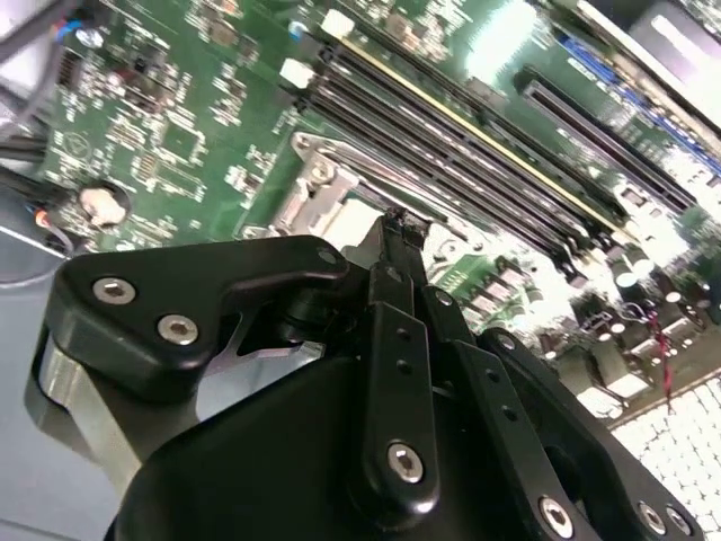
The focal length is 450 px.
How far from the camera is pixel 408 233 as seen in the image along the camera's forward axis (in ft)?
0.504

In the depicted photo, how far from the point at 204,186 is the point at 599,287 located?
198 millimetres

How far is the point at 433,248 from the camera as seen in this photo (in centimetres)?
20.6

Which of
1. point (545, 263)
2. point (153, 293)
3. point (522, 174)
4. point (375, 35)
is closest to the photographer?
point (153, 293)

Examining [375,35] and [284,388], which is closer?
[284,388]

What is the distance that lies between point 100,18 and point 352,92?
3.77 inches

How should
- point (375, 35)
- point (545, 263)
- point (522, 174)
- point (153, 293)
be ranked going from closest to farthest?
point (153, 293) → point (375, 35) → point (522, 174) → point (545, 263)

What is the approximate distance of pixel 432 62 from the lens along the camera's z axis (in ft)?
0.534

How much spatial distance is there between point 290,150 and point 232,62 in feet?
0.130

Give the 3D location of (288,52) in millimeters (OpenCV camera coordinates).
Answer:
(-26, -80, 165)

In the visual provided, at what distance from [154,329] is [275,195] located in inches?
5.54

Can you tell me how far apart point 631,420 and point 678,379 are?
3.2 centimetres

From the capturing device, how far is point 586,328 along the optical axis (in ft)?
0.742

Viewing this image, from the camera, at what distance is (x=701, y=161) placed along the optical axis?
0.583ft

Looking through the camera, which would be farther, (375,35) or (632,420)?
(632,420)

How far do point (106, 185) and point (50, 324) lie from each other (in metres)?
0.157

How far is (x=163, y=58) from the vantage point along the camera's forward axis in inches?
6.66

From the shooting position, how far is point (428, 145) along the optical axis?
7.08 inches

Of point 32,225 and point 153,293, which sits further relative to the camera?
point 32,225

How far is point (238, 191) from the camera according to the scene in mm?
204

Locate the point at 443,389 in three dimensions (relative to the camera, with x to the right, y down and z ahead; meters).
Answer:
(0.018, 0.026, 0.094)

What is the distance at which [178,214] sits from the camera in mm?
214

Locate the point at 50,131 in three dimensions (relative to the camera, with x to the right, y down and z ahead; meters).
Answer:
(-0.135, -0.060, 0.193)
